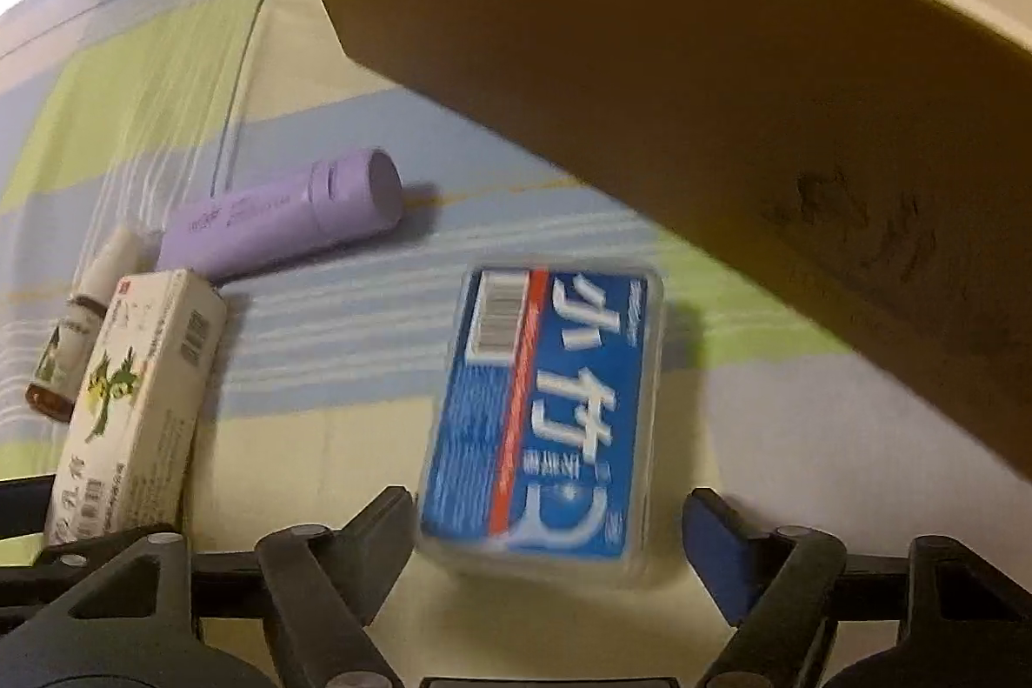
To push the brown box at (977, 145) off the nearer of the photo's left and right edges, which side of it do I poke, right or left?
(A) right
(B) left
B
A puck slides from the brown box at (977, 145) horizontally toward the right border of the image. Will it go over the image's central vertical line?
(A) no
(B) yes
A
